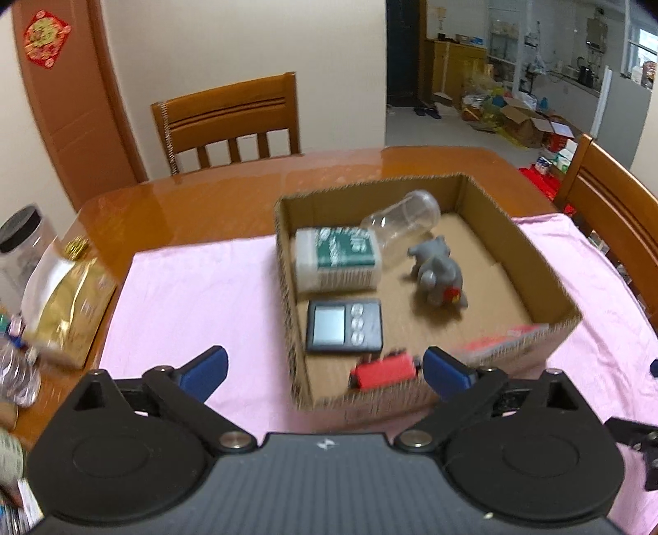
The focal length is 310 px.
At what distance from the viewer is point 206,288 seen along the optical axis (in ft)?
1.138

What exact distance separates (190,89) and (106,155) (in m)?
0.678

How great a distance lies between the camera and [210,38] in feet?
4.399

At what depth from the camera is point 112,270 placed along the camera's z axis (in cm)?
38.1

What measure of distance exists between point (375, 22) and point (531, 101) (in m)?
2.342

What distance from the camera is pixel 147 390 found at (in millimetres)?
81

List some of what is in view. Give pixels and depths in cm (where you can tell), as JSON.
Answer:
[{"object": "box", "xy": [551, 324]}, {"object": "timer", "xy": [345, 325], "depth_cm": 27.5}]

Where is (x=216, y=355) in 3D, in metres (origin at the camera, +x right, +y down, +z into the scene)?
(-0.048, 0.035, 0.125)

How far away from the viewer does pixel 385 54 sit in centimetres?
156.6

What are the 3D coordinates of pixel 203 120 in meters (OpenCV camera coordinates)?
(-0.318, -0.406, 0.677)

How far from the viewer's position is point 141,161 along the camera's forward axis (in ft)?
5.921

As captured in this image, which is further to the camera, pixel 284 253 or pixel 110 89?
pixel 110 89

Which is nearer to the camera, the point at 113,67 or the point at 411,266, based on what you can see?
the point at 411,266

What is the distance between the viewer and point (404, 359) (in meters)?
0.210

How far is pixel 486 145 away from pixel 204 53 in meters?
2.451

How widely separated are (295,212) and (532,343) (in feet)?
0.943

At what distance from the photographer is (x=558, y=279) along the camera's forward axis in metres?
0.229

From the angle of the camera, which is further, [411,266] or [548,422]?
[411,266]
